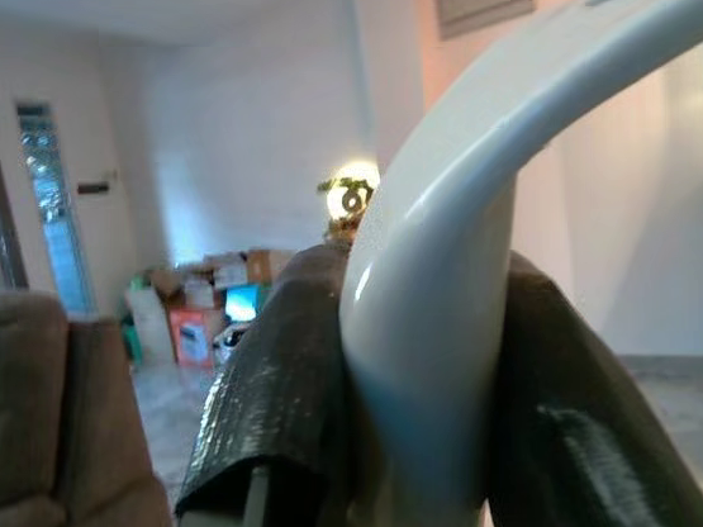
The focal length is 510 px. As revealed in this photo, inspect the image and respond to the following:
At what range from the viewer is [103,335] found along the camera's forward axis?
40.37 inches

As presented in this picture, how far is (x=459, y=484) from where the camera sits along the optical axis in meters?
0.066

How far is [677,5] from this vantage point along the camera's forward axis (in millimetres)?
72

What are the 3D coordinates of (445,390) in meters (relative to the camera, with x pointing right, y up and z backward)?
(0.011, -0.015, -0.061)

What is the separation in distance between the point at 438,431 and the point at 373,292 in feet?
0.063

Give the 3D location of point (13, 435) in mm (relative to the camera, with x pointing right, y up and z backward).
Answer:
(-604, -306, -908)

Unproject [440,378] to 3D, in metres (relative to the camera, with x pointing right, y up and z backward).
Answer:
(0.010, -0.013, -0.060)

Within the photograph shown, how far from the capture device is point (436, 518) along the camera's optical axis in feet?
0.223

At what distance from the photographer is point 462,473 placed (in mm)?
66

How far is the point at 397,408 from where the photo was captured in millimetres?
61

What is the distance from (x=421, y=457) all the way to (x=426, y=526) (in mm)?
12

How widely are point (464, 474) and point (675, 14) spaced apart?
0.069 m

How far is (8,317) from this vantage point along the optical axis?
930 mm

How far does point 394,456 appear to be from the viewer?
0.209 feet

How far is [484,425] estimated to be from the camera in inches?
2.52
